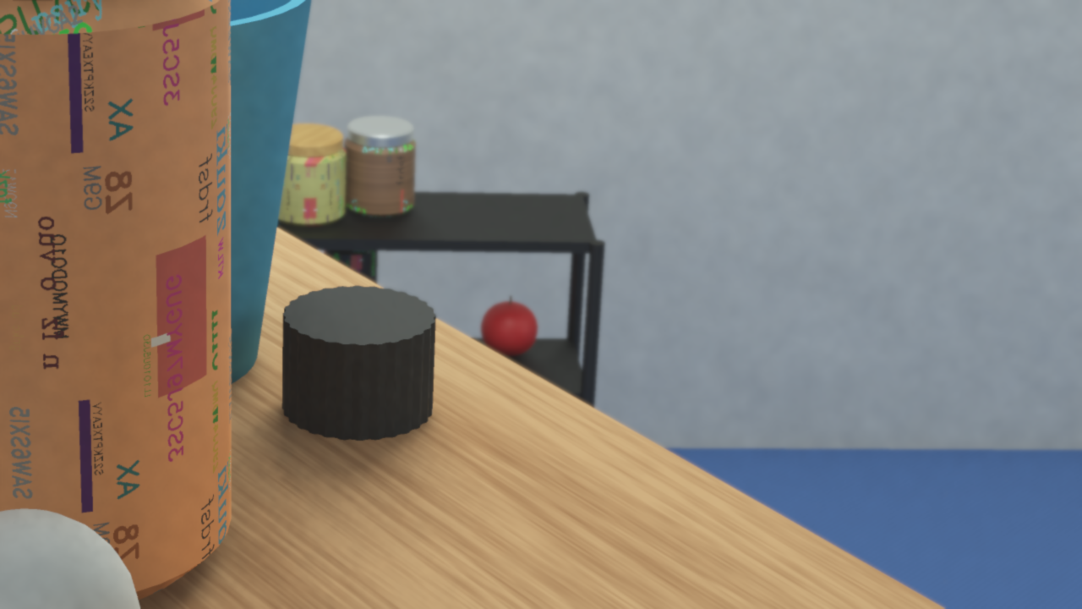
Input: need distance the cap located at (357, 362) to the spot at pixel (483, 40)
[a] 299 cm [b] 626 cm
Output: [a] 299 cm
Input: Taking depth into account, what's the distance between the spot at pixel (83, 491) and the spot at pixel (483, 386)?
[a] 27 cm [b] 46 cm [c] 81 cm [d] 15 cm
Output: [d] 15 cm
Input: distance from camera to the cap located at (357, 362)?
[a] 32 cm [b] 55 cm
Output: [b] 55 cm
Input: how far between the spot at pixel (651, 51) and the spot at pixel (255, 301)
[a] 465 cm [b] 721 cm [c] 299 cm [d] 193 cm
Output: [c] 299 cm
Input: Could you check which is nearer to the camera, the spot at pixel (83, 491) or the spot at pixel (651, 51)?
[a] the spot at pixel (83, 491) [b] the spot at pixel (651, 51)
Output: [a] the spot at pixel (83, 491)
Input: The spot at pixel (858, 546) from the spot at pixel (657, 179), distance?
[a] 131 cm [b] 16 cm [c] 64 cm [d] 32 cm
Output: [c] 64 cm
